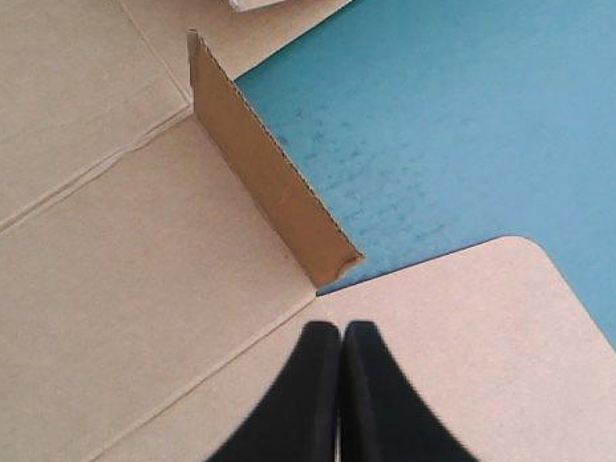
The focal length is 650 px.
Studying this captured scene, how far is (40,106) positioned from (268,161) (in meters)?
0.12

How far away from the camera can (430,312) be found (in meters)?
0.30

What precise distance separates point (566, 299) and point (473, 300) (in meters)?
0.04

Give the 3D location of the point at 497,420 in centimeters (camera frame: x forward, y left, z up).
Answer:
(29.7, -8.5, -8.5)

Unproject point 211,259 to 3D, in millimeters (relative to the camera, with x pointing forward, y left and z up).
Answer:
(288, 42, -12)

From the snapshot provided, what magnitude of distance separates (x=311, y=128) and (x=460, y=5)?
0.304ft

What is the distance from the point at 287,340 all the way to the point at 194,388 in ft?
0.14

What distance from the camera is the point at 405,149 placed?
0.30 metres

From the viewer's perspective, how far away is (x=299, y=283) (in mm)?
291

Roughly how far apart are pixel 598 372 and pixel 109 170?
23.8 centimetres

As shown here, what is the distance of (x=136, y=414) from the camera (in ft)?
0.93

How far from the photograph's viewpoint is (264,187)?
0.26 metres

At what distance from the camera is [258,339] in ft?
0.95

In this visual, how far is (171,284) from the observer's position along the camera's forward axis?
0.29 meters

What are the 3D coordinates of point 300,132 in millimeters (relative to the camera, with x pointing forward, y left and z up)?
(294, 3, 45)

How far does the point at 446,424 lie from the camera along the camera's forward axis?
29.5cm

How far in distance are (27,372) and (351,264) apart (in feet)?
0.49

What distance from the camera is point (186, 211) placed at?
28.8 cm
